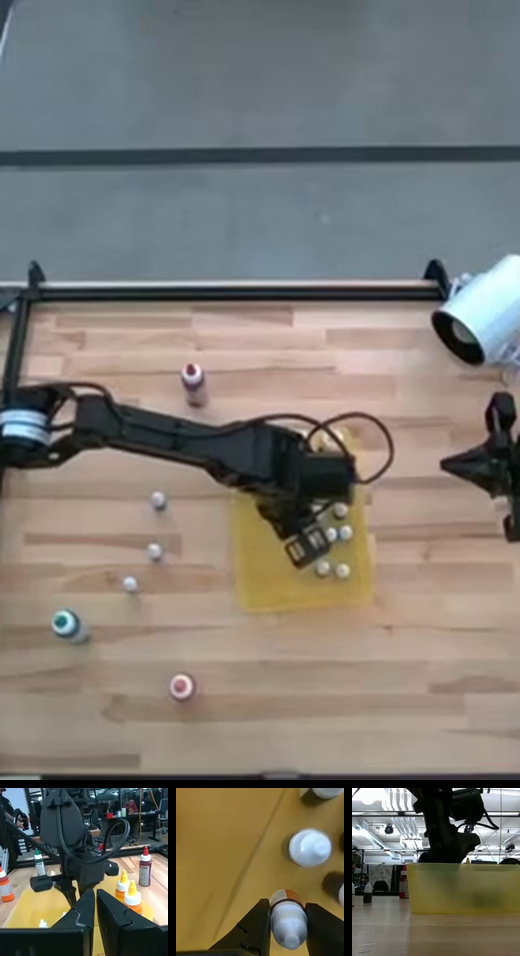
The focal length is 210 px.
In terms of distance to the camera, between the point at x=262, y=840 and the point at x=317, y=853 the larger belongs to the point at x=262, y=840.
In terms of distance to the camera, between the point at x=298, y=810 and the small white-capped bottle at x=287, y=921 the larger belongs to the point at x=298, y=810.
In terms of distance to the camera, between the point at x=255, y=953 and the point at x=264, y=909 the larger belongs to the point at x=264, y=909.
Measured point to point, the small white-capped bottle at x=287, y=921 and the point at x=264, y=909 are 1.1cm apart.
